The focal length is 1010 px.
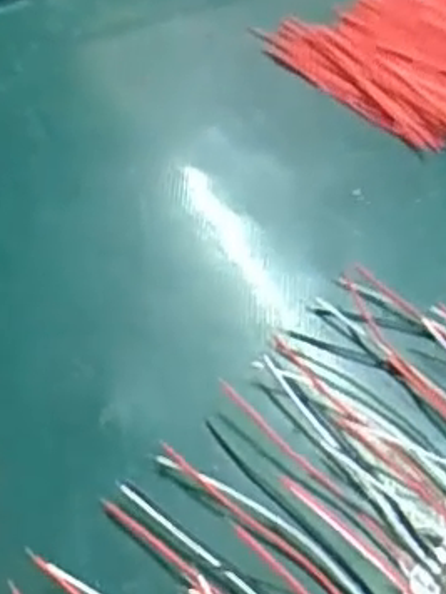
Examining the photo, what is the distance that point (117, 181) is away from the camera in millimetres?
380

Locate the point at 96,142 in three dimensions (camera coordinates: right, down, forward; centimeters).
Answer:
(-5.0, -6.1, 39.5)

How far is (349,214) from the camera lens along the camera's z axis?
0.370 m

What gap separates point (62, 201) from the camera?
0.375 m

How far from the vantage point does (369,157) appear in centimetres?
38.8

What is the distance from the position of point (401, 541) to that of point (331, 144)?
0.171 meters

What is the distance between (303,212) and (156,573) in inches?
5.89

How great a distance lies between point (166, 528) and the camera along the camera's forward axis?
0.285 m

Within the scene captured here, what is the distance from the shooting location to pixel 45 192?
37.9 centimetres

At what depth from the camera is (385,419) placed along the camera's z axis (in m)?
0.311

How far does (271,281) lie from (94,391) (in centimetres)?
7.3

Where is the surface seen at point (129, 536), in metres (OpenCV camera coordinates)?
(-0.027, 0.069, 0.285)

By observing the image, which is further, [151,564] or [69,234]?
[69,234]

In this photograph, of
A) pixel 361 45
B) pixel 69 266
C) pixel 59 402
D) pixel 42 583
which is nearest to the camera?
pixel 42 583

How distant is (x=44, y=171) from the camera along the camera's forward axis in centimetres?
38.9

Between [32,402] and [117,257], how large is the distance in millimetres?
65

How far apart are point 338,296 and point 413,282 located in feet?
0.088

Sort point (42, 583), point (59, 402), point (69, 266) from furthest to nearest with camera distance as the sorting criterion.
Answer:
point (69, 266) > point (59, 402) > point (42, 583)

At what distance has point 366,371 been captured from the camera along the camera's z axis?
0.321 m

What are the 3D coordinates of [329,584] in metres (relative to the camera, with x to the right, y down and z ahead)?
(0.029, 0.079, 0.274)

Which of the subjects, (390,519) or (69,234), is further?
(69,234)

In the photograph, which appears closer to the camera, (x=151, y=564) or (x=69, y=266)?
(x=151, y=564)

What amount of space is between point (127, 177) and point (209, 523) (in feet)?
0.483
